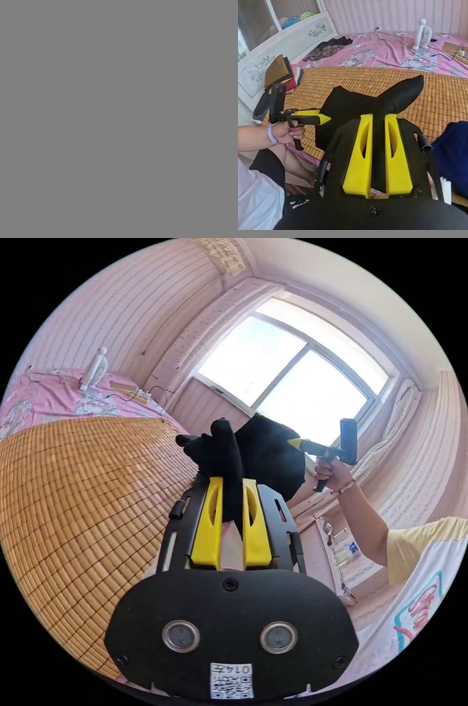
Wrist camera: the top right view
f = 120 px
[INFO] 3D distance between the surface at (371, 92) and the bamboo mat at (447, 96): 0.55 metres
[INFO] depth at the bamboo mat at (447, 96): 0.66 metres
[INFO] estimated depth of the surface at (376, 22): 1.84 metres
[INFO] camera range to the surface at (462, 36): 1.20 metres
